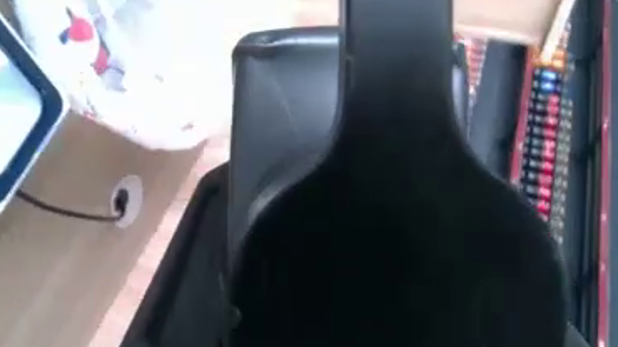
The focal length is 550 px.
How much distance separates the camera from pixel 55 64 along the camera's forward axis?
332mm

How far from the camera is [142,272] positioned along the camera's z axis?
23.35 inches

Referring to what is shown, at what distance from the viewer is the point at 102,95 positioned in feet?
1.175

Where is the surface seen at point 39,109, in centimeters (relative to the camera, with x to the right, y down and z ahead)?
(-16.1, -3.8, 31.8)

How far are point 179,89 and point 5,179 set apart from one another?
211 millimetres

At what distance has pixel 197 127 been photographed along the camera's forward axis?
42.5 cm

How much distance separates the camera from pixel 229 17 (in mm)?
492

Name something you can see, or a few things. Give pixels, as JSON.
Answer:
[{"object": "box", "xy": [294, 95]}]

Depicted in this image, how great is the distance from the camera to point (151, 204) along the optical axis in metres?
0.622

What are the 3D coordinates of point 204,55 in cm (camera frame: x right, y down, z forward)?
(-9.5, -10.5, 49.3)

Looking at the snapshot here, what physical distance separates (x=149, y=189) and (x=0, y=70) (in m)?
0.332

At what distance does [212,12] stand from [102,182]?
0.191m

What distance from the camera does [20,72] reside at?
302 millimetres

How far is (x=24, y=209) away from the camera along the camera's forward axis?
1.360 feet
